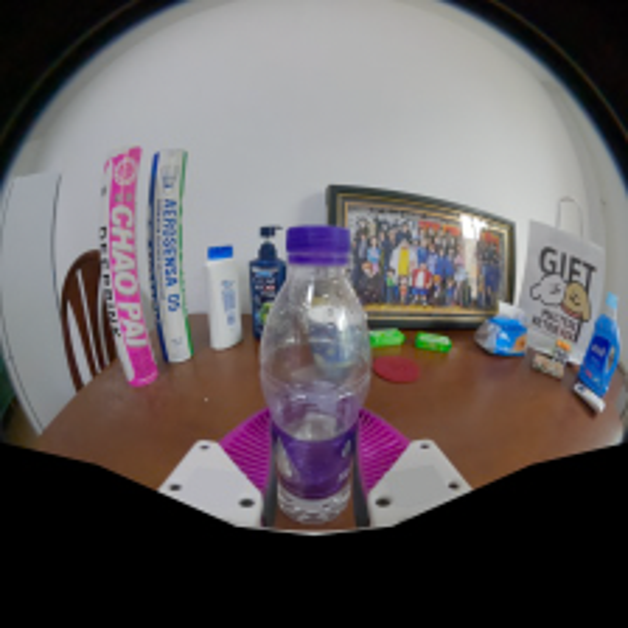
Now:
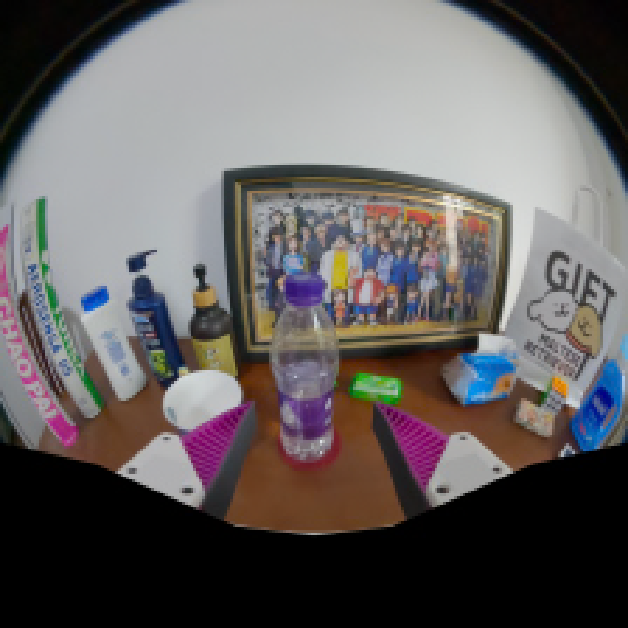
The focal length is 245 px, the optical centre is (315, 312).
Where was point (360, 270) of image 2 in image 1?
[416, 263]
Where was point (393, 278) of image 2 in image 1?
[438, 271]
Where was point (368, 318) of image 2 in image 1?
[421, 298]
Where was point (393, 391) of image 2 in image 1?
[445, 343]
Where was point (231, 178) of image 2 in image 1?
[334, 190]
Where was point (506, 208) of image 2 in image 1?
[511, 225]
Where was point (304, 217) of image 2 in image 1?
[380, 224]
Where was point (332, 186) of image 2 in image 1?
[398, 205]
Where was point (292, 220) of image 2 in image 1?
[373, 225]
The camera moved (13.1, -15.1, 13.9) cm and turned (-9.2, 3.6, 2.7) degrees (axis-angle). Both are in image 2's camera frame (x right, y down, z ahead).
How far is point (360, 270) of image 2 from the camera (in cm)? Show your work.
Same point in image 1: (416, 263)
Lens distortion: too large to triangulate
Depth: about 41.9 cm
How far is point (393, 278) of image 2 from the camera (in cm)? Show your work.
Same point in image 1: (438, 271)
Lens distortion: too large to triangulate
Depth: about 42.9 cm
